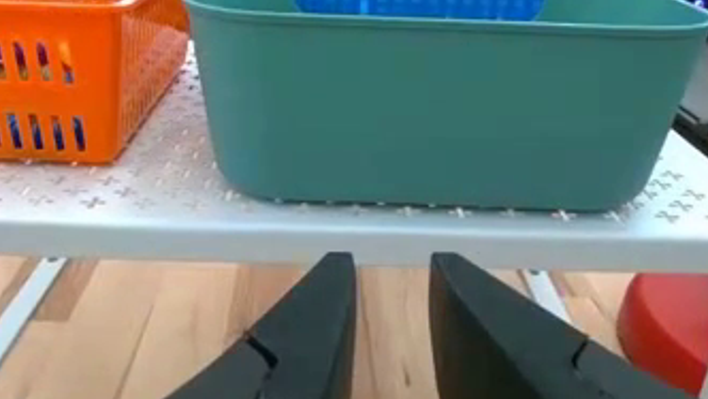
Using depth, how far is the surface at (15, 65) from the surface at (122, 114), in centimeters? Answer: 3.6
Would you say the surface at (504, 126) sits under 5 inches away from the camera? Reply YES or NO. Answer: NO.
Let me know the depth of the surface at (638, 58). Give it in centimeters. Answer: 18.5
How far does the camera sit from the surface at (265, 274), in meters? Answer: 0.424
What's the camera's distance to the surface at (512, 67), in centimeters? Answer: 18.7
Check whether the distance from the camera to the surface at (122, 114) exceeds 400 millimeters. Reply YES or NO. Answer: NO.
